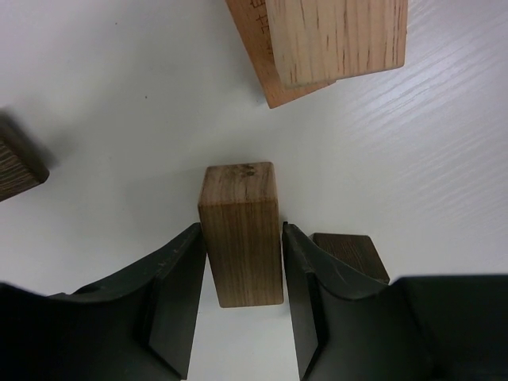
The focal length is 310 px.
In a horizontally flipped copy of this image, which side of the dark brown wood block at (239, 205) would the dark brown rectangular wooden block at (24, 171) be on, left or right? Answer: right
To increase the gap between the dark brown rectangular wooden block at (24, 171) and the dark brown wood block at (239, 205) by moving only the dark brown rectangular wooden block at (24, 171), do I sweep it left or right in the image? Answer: left
